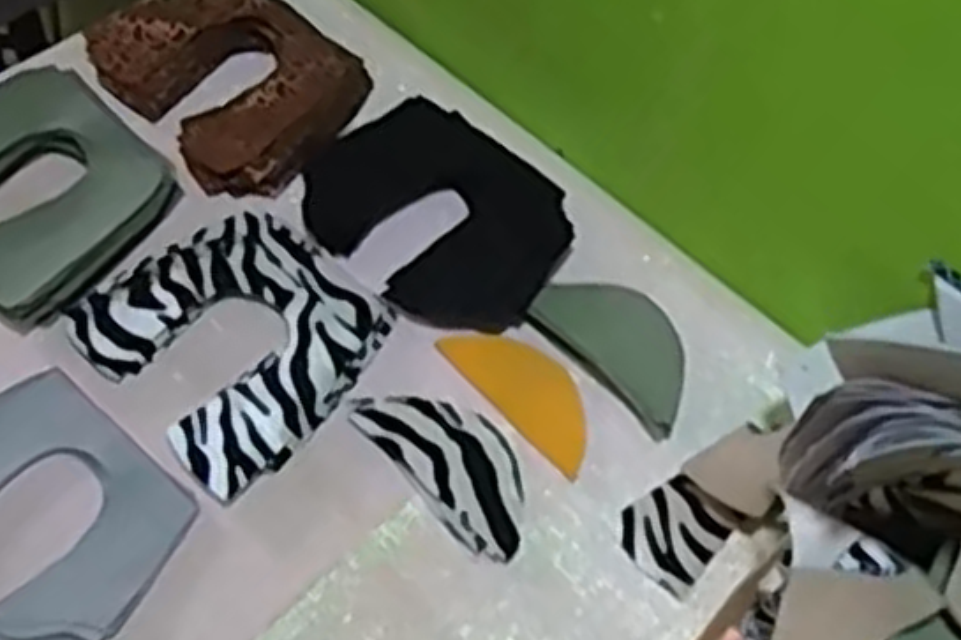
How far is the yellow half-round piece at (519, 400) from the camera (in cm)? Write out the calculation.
Edges: (439, 339), (577, 477)
True size: about 11.3 cm
Apparent size = sqrt((577 - 439)^2 + (477 - 339)^2) = 195 px
Focal length: about 1200 px
Depth = focal length * true size / apparent size = 1200 * 11.3 / 195 = 69.5 cm
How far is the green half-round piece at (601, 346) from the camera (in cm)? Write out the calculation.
Edges: (542, 289), (678, 413)
True size: about 10.7 cm
Apparent size = sqrt((678 - 542)^2 + (413 - 289)^2) = 184 px
Depth = focal length * true size / apparent size = 1200 * 10.7 / 184 = 69.8 cm
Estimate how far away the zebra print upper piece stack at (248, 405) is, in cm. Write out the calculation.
Edges: (144, 257), (309, 441)
True size: about 14.4 cm
Apparent size = sqrt((309 - 144)^2 + (441 - 257)^2) = 247 px
Depth = focal length * true size / apparent size = 1200 * 14.4 / 247 = 70.0 cm
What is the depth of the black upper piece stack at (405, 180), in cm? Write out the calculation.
Edges: (328, 146), (539, 297)
True size: about 16.4 cm
Apparent size = sqrt((539 - 328)^2 + (297 - 146)^2) = 259 px
Depth = focal length * true size / apparent size = 1200 * 16.4 / 259 = 76.0 cm
